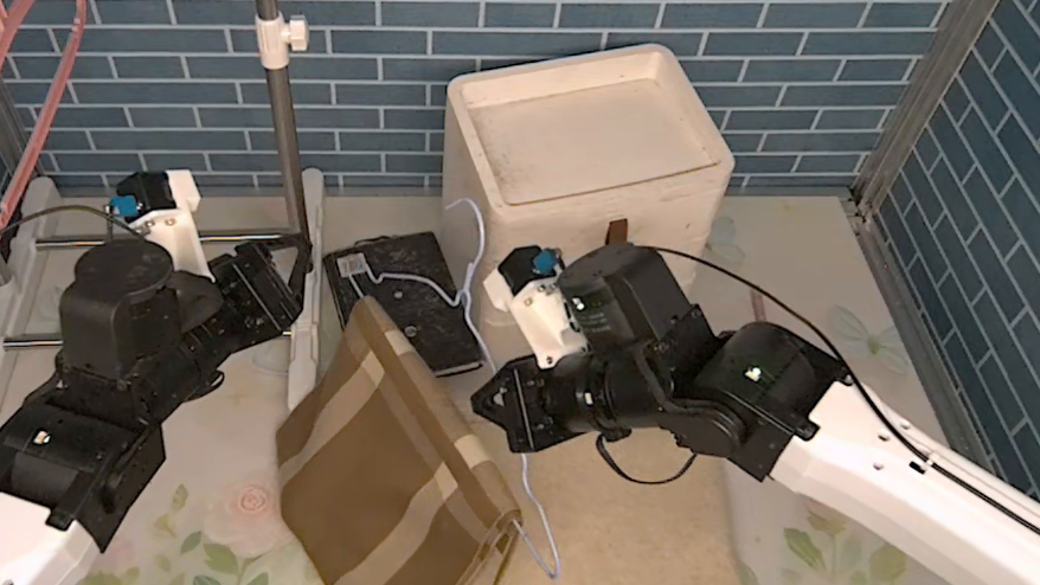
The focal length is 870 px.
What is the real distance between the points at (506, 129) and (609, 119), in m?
0.119
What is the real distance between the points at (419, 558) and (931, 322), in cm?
77.2
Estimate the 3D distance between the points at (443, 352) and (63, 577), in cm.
61.3
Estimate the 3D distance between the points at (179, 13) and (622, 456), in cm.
73.0
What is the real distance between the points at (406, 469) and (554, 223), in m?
0.288
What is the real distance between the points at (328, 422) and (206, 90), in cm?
48.7
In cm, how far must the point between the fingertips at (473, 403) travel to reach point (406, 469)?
14.0
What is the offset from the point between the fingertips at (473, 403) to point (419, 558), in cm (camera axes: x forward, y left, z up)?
8.8, 4.5, -15.9
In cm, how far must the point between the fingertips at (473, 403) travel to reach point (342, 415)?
21.0
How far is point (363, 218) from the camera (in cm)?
117.0
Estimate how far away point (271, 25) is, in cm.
79.3
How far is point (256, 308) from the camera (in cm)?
61.4
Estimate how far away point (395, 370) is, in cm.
84.3
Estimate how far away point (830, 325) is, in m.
1.104
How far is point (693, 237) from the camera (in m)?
0.977
